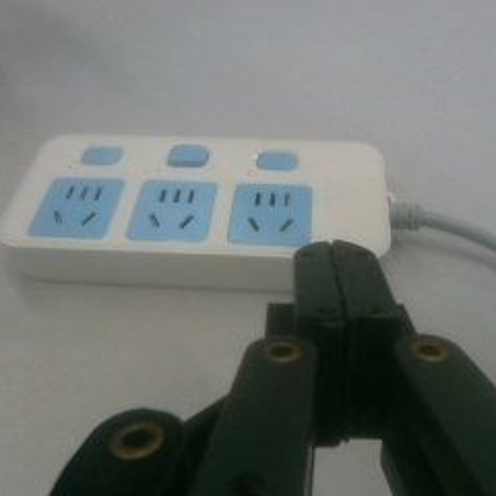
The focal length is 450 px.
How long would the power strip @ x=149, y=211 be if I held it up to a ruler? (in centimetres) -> Maybe 16.5 cm.
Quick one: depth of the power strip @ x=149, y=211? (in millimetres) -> Depth: 192 mm.
